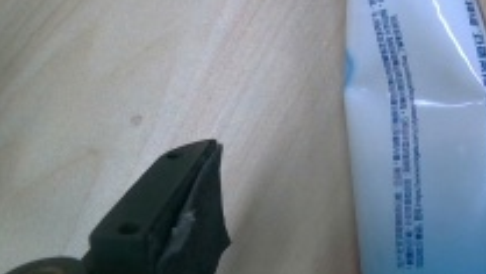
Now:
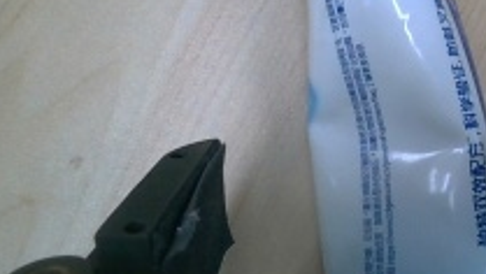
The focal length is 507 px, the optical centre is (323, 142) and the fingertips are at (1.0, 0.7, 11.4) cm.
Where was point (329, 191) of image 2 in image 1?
[362, 148]
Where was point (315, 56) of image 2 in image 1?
[352, 27]
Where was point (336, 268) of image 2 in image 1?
[367, 213]
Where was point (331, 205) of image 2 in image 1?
[364, 160]
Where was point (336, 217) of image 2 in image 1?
[368, 170]
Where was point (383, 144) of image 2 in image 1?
[412, 103]
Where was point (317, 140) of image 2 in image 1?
[352, 102]
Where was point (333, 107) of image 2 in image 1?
[368, 72]
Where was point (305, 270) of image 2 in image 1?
[340, 217]
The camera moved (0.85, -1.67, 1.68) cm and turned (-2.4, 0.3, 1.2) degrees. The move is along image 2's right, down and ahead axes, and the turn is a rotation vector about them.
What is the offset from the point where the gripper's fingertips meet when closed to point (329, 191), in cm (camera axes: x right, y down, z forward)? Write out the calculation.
Same point in image 1: (362, 148)
Lens distortion: small
With the camera's turn undone = (362, 148) rotated by (2.4, -0.3, -1.2) degrees = (359, 126)
Parallax in y = 126 - 191 = -65 px
Pixels from centre = 126 - 142 = -16 px
Depth = (focal length * move down - pixels from centre * move ahead) / parallax = (507 * (-1.67) - (-16) * 1.68) / (-65) = (-846.69 - (-26.88)) / (-65) = -819.81 / (-65) = 12.6 cm
Right of the camera = (x - centre x) * depth / focal length = (329 - 323) * 12.6 / 507 = 0.1 cm
Down from the camera = (y - centre y) * depth / focal length = (191 - 142) * 12.6 / 507 = 1.2 cm
From the fingertips = (right, down, depth) - fingertips = (0.1, 1.2, 12.6) - (1.0, 0.7, 11.4) = (-0.9, 0.5, 1.2) cm
Between the fingers? maybe
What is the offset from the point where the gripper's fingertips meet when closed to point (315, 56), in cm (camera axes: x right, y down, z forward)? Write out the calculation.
Same point in image 1: (352, 27)
Lens distortion: small
With the camera's turn undone = (352, 27) rotated by (2.4, -0.3, -1.2) degrees = (347, 4)
Parallax in y = 4 - 56 = -52 px
Pixels from centre = 4 - 142 = -138 px
Depth = (focal length * move down - pixels from centre * move ahead) / parallax = (507 * (-1.67) - (-138) * 1.68) / (-52) = (-846.69 - (-231.84)) / (-52) = -614.85 / (-52) = 11.8 cm
Right of the camera = (x - centre x) * depth / focal length = (315 - 323) * 11.8 / 507 = -0.2 cm
Down from the camera = (y - centre y) * depth / focal length = (56 - 142) * 11.8 / 507 = -2.0 cm
From the fingertips = (right, down, depth) - fingertips = (-0.2, -2.0, 11.8) - (1.0, 0.7, 11.4) = (-1.2, -2.7, 0.4) cm
Between the fingers? no
